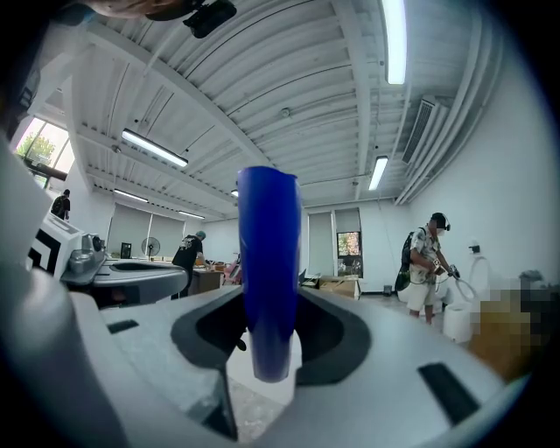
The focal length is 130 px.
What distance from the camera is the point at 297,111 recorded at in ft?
4.401

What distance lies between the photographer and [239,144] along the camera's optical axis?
5.518ft

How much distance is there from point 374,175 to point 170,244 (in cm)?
732.2

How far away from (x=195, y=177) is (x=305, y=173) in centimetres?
254.6

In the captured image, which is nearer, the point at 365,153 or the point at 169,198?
the point at 365,153

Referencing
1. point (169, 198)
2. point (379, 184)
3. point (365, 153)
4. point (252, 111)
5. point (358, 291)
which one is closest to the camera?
point (252, 111)

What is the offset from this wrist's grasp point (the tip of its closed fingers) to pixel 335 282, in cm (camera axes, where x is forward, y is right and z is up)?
(277.2, 144.1, -138.9)

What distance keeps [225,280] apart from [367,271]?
4.407 metres

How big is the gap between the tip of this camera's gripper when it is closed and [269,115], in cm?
195.1

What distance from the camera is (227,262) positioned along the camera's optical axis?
16.698 ft

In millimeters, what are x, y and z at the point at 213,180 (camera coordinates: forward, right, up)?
(2934, -1546, 1031)

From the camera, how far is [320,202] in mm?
3932

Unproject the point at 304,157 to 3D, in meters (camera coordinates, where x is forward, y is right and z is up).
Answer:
(2.229, 0.518, 1.192)

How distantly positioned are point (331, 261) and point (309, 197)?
2064 mm

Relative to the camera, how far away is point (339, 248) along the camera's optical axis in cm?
379.7

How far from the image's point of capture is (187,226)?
5.439 metres

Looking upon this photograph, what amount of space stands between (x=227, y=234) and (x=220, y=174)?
3220mm

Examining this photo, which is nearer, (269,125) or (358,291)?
(269,125)

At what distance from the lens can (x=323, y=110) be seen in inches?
50.72

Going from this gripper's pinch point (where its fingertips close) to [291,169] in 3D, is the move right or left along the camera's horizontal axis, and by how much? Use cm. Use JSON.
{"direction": "right", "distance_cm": 32.2}

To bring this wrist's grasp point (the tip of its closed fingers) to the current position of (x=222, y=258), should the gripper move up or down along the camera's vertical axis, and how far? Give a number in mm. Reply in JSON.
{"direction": "down", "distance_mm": 1454}

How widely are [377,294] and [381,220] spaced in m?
2.102

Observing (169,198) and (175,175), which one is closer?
(175,175)

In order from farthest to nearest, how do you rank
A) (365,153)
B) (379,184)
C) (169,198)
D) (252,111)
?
(169,198) → (379,184) → (365,153) → (252,111)

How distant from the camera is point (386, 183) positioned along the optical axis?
2.683 meters

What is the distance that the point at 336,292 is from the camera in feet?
7.580

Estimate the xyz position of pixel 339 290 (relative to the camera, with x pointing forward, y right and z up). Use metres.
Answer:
(2.298, 1.240, -1.334)
